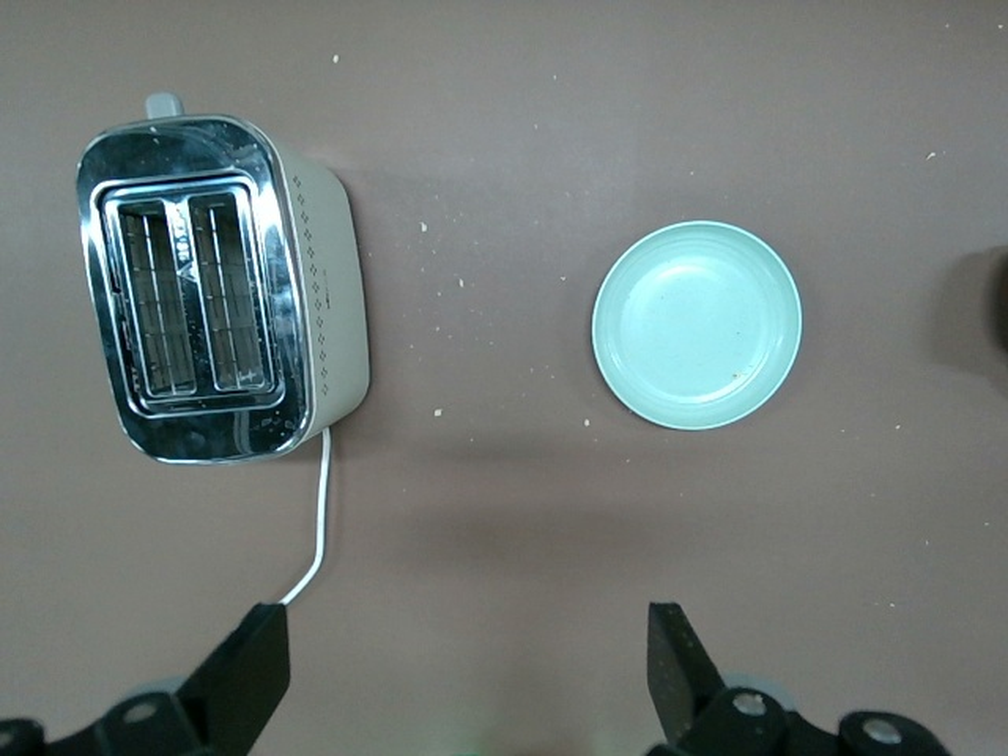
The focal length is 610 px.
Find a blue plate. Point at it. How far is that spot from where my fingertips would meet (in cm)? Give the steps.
Where the fingertips would meet: pixel (470, 615), depth: about 16.4 cm
Blue plate: pixel (698, 307), depth: about 59.1 cm
Forward = object depth - fingertip depth = 59.1 - 16.4 = 42.7 cm
Right of the fingertips: about 19.4 cm
Down from the fingertips: about -13.7 cm
Straight-line distance = sqrt(forward^2 + right^2 + down^2) = sqrt(42.7^2 + 19.4^2 + (-13.7)^2) = 48.9 cm
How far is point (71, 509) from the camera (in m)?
0.656
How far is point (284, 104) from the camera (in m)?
0.584
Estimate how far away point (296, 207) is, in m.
0.441
